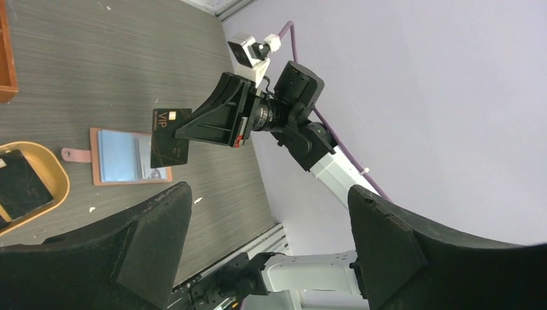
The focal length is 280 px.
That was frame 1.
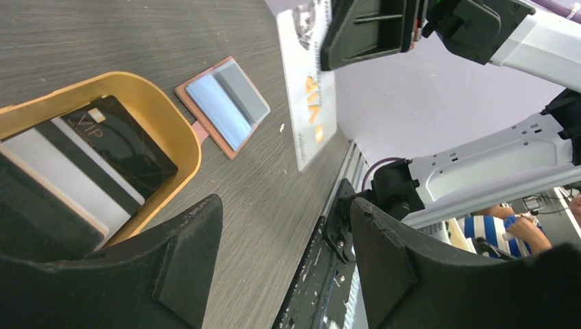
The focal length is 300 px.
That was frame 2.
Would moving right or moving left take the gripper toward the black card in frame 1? Left
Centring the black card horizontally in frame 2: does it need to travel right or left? Right
